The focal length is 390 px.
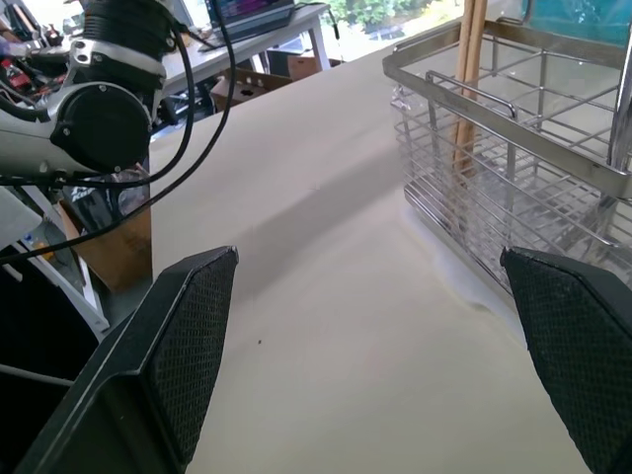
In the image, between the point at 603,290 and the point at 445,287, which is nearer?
the point at 603,290

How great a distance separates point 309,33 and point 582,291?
1428 mm

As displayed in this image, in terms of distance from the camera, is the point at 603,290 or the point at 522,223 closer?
the point at 603,290

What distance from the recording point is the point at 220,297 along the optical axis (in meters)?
0.089

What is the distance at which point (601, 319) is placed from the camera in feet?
0.212

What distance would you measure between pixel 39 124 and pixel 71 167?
33 mm

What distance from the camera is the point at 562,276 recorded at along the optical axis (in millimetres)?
76

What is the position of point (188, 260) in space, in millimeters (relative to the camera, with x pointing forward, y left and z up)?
(86, 27, -5)

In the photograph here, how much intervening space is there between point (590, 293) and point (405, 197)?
297 millimetres

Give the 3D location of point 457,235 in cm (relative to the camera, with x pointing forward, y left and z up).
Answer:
(29.5, -11.1, 0.1)

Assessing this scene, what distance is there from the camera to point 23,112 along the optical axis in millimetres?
265

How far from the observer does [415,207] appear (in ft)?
1.164

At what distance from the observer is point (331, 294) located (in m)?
0.312

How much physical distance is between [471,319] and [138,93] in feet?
0.963

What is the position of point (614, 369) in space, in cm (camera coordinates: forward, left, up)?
(6.3, -5.0, -2.2)

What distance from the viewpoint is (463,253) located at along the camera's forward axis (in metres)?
0.294

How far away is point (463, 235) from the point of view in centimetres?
28.7

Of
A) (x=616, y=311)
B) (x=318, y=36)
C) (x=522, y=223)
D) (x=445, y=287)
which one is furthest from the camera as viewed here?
(x=318, y=36)

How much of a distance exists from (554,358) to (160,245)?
0.415 m

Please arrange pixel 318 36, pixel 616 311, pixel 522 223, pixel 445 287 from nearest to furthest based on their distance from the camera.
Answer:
pixel 616 311
pixel 522 223
pixel 445 287
pixel 318 36

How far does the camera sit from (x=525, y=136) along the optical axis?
170 mm

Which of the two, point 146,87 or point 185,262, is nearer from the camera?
point 185,262

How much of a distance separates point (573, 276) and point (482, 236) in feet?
0.666
